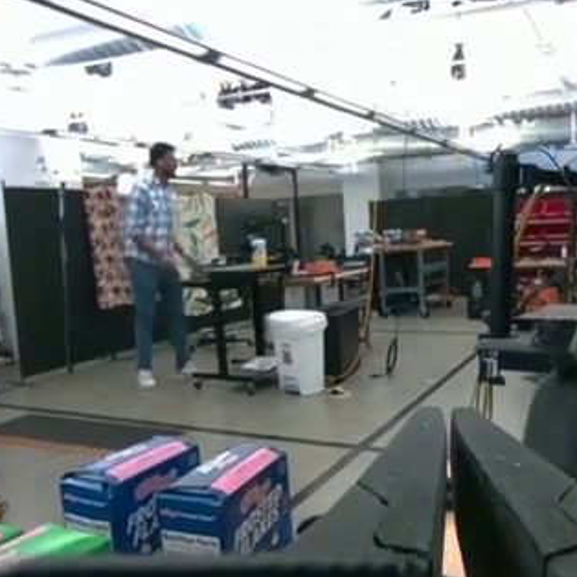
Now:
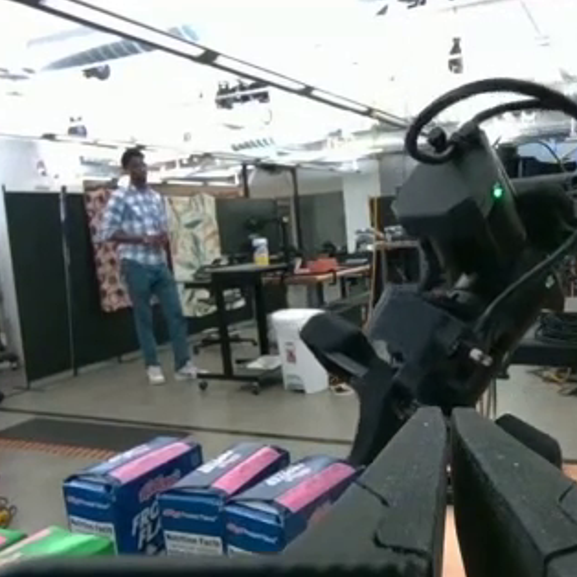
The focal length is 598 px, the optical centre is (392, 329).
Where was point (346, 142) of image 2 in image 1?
[346, 145]
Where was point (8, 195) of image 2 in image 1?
[7, 190]
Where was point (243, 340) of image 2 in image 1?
[239, 341]
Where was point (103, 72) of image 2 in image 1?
[106, 69]
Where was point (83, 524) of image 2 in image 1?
[79, 522]
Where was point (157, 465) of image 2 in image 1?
[153, 464]
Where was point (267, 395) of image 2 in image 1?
[262, 396]
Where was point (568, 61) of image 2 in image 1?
[570, 69]
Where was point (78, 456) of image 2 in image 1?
[71, 453]
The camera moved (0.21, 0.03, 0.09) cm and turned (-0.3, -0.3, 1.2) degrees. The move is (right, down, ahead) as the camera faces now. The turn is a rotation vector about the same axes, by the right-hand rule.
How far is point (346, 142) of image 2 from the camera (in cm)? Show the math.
In image 1: (346, 145)
Lens distortion: small
Corrected for the turn = (346, 145) rotated by (0.3, 0.3, -1.2) degrees = (345, 143)
Parallax in x = 345 - 346 = -1 px, too small to triangulate
Depth ≈ 574.0 cm
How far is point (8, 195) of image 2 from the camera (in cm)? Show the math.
In image 1: (7, 190)
Lens distortion: small
Corrected for the turn = (7, 190) rotated by (0.3, 0.3, -1.2) degrees = (8, 195)
Parallax in x = 8 - 8 = 0 px, too small to triangulate
Depth ≈ 476.9 cm
